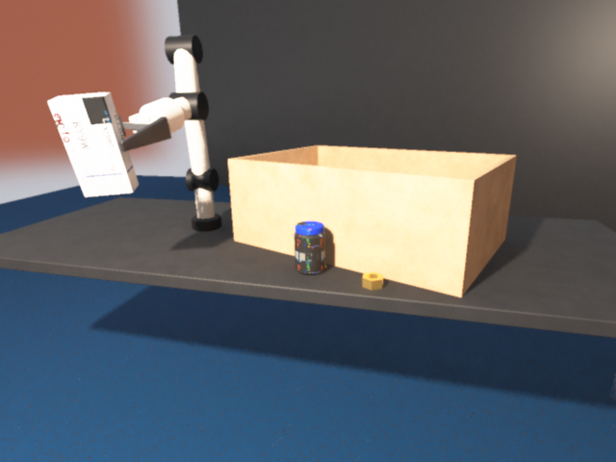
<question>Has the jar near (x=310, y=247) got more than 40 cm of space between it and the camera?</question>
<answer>yes</answer>
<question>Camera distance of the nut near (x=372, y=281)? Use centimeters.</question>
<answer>It's about 76.6 cm away.</answer>
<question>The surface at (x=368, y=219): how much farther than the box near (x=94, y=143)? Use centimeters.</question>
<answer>Close to 11.0 cm.</answer>
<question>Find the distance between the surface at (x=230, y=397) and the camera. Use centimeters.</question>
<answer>I'd estimate 143.9 cm.</answer>
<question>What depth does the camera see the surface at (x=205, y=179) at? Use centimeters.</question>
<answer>Looks like 111.8 cm.</answer>
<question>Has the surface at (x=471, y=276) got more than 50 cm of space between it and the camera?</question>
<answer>yes</answer>
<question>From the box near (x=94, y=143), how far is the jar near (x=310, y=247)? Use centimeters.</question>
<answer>It comes to 44.4 cm.</answer>
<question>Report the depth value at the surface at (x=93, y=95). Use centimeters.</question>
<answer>Close to 67.4 cm.</answer>
